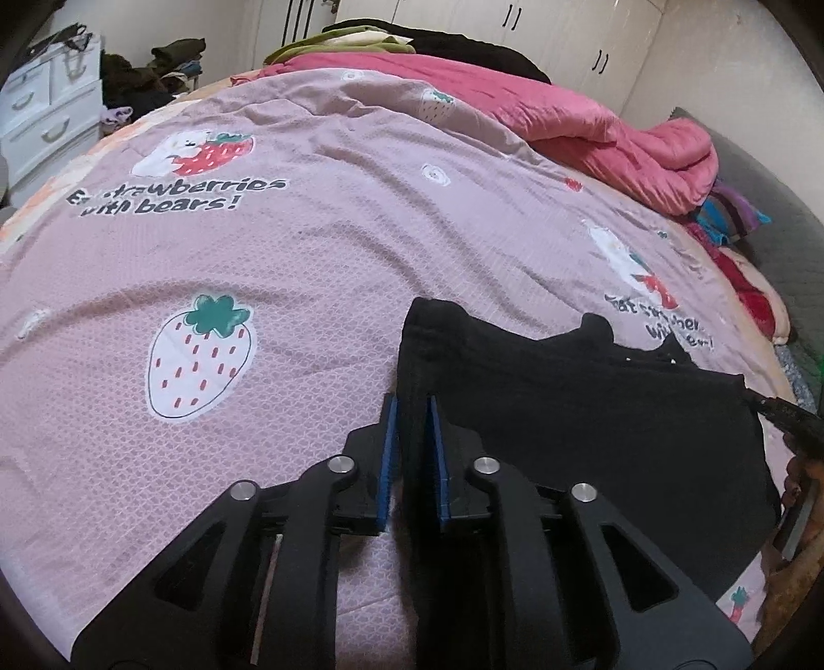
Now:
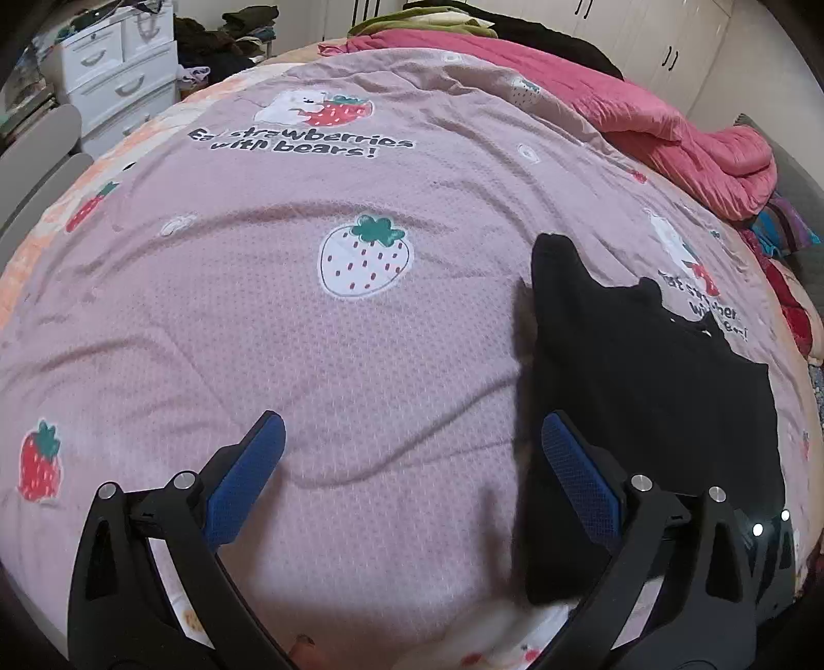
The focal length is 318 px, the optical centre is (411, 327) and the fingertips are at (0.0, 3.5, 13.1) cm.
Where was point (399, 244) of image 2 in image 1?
[241, 331]
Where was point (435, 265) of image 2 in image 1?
[283, 359]
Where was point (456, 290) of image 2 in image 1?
[308, 395]
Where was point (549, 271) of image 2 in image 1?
[423, 356]
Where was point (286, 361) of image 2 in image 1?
[105, 514]
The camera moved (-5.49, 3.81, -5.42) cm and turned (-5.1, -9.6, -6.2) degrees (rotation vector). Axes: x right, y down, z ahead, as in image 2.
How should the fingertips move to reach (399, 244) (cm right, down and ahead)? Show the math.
In image 1: (241, 331)
Lens distortion: too large to triangulate
Depth by eye ≈ 21.4 cm
Right of the camera = (x − centre x) × depth / focal length = (399 − 411) × 21.4 / 318 = -0.8 cm
Down from the camera = (y − centre y) × depth / focal length = (244 − 327) × 21.4 / 318 = -5.6 cm
From the fingertips = (right, down, depth) − fingertips = (-0.8, -5.6, 21.4) − (0.0, 3.5, 13.1) = (-0.8, -9.1, 8.3) cm
Between the fingers? no
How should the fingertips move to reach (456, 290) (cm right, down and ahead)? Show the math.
In image 1: (308, 395)
Lens distortion: small
Corrected for the turn = (308, 395) rotated by (5.1, 9.6, 6.2) degrees = (360, 356)
Shift in x = 360 − 456 = -96 px
Pixels from centre = 360 − 411 = -51 px
Depth = (focal length × move right − pixels from centre × move ahead) / shift = (318 × (-5.49) − (-51) × (-5.42)) / (-96) = (-1745.82 − 276.42) / (-96) = -2022.24 / (-96) = 21.1 cm
Right of the camera = (x − centre x) × depth / focal length = (456 − 411) × 21.1 / 318 = 3.0 cm
Down from the camera = (y − centre y) × depth / focal length = (290 − 327) × 21.1 / 318 = -2.5 cm
From the fingertips = (right, down, depth) − fingertips = (3.0, -2.5, 21.1) − (0.0, 3.5, 13.1) = (3.0, -6.0, 8.0) cm
Between the fingers? no
